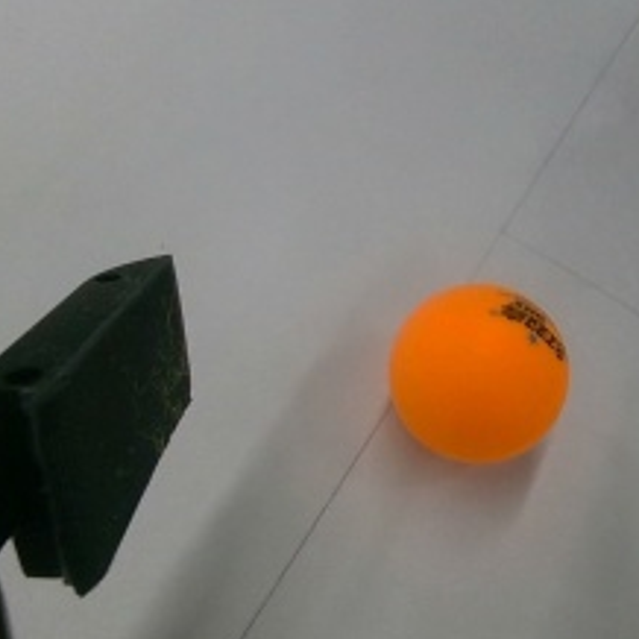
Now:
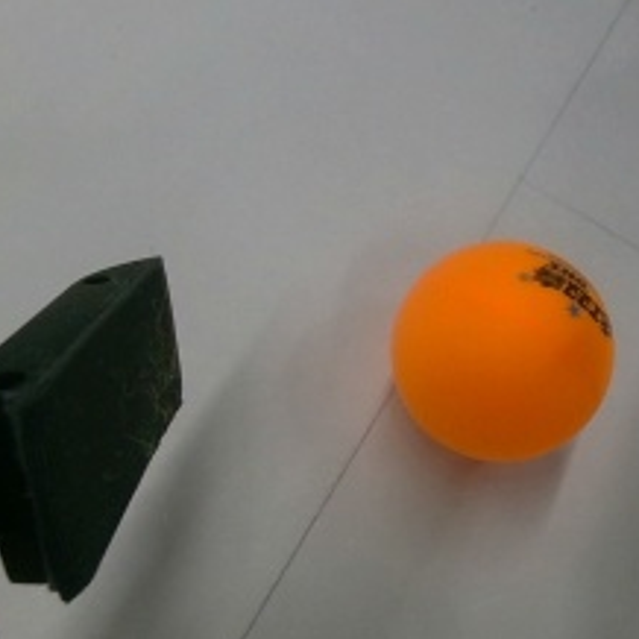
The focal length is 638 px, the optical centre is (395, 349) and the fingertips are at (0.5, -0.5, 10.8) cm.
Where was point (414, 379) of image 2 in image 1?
[409, 395]
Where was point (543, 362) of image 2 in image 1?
[513, 381]
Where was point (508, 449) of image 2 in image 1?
[486, 454]
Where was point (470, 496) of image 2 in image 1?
[455, 495]
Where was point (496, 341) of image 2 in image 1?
[473, 362]
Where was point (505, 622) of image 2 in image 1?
[485, 603]
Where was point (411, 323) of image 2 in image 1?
[406, 349]
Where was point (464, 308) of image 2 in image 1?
[448, 337]
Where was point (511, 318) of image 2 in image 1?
[488, 345]
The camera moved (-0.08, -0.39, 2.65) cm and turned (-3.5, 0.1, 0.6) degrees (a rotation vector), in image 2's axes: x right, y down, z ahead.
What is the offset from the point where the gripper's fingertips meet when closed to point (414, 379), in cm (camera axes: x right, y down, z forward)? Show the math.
In image 1: (409, 395)
Lens distortion: small
Without the rotation = (409, 395) rotated by (3.5, -0.1, -0.6) degrees = (408, 356)
Disparity in y = 356 - 379 = -23 px
Pixels from centre = 356 - 349 = 7 px
Depth = (focal length * move down - pixels from centre * move ahead) / disparity = (638 * (-0.39) - 7 * 2.65) / (-23) = (-248.82 - 18.55) / (-23) = -267.37 / (-23) = 11.6 cm
Right of the camera = (x - centre x) * depth / focal length = (414 - 395) * 11.6 / 638 = 0.3 cm
Down from the camera = (y - centre y) * depth / focal length = (379 - 349) * 11.6 / 638 = 0.5 cm
From the fingertips = (right, down, depth) - fingertips = (0.3, 0.5, 11.6) - (0.5, -0.5, 10.8) = (-0.2, 1.0, 0.8) cm
Between the fingers? maybe
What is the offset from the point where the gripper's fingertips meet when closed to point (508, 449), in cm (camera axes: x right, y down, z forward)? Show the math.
In image 1: (486, 454)
Lens distortion: small
Without the rotation = (486, 454) rotated by (3.5, -0.1, -0.6) degrees = (485, 413)
Disparity in y = 413 - 449 = -36 px
Pixels from centre = 413 - 349 = 64 px
Depth = (focal length * move down - pixels from centre * move ahead) / disparity = (638 * (-0.39) - 64 * 2.65) / (-36) = (-248.82 - 169.6) / (-36) = -418.42 / (-36) = 11.6 cm
Right of the camera = (x - centre x) * depth / focal length = (508 - 395) * 11.6 / 638 = 2.1 cm
Down from the camera = (y - centre y) * depth / focal length = (449 - 349) * 11.6 / 638 = 1.8 cm
From the fingertips = (right, down, depth) - fingertips = (2.1, 1.8, 11.6) - (0.5, -0.5, 10.8) = (1.6, 2.3, 0.8) cm
Between the fingers? no
